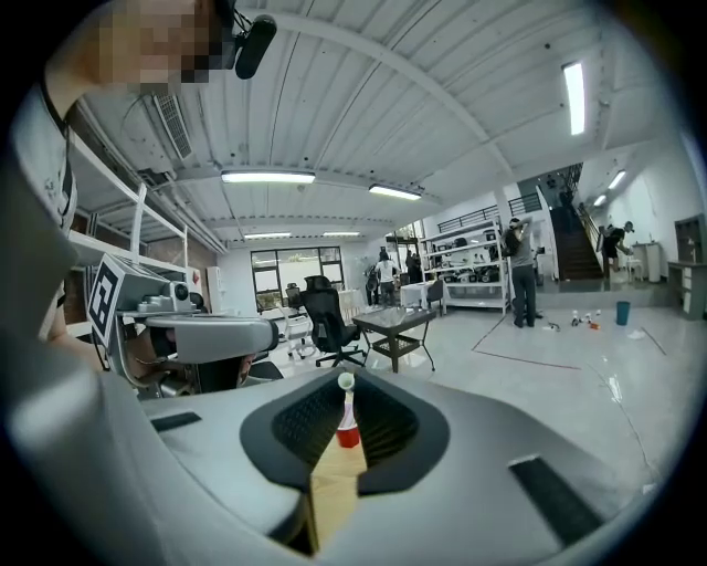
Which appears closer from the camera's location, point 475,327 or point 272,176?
point 272,176

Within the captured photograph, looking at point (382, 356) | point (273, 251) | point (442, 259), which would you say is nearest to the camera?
point (382, 356)

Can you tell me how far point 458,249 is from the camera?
303.5cm

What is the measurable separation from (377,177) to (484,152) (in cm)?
184.5

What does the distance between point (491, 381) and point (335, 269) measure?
426.6cm

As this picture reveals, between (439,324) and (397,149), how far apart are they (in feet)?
9.154

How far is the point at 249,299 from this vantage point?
13.541ft

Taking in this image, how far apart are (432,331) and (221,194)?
13.203 ft

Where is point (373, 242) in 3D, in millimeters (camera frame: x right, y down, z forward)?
(624, -1185, 5112)

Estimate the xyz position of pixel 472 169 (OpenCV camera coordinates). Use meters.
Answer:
(2.160, -2.025, 2.320)

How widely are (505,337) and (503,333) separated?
6.09 inches

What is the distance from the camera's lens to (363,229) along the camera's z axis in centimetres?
460.9

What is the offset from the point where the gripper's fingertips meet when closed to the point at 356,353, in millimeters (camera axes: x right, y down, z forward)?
(32, 782, 1705)

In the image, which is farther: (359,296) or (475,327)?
(359,296)

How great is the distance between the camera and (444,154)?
2005mm

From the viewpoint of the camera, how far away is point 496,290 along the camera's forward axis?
117.58 inches

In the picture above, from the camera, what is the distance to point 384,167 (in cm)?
233.2

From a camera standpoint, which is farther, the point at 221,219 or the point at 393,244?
the point at 393,244

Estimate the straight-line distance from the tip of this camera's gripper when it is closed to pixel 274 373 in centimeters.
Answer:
125.2

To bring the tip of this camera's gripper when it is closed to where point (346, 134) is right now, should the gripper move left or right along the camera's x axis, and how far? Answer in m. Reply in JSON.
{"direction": "left", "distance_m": 0.084}

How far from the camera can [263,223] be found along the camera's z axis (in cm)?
334.1

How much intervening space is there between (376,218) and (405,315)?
3754 millimetres

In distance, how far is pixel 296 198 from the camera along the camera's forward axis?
9.364 feet

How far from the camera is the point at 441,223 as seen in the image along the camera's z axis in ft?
17.362

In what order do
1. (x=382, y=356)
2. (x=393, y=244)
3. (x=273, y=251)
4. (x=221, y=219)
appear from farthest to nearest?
(x=393, y=244) > (x=273, y=251) > (x=221, y=219) > (x=382, y=356)

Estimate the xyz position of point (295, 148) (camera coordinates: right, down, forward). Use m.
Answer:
(-0.717, -1.614, 1.660)

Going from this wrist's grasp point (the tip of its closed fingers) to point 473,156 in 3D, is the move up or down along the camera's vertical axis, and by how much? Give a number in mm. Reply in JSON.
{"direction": "up", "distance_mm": 2067}
